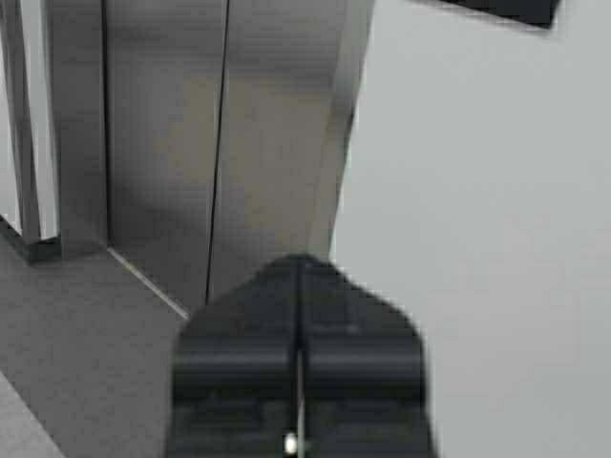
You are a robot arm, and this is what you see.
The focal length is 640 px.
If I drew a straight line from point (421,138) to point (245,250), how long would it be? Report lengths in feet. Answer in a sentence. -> The distance from point (421,138) to point (245,250) is 2.8 ft.
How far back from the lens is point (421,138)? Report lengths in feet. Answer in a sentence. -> By my estimate, point (421,138) is 2.8 ft from the camera.
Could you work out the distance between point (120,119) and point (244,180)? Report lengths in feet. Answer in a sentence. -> The distance of point (120,119) from point (244,180) is about 1.8 ft.
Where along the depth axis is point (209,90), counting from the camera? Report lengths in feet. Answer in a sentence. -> The distance between the lens and point (209,90) is 5.1 ft.
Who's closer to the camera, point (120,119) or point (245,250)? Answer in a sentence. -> Between point (120,119) and point (245,250), the one that comes first in depth is point (245,250).
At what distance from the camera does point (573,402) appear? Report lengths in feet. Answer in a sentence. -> Point (573,402) lies at roughly 2.6 ft from the camera.
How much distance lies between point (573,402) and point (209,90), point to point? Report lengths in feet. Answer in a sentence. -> The real-world distance between point (573,402) and point (209,90) is approximately 3.6 ft.
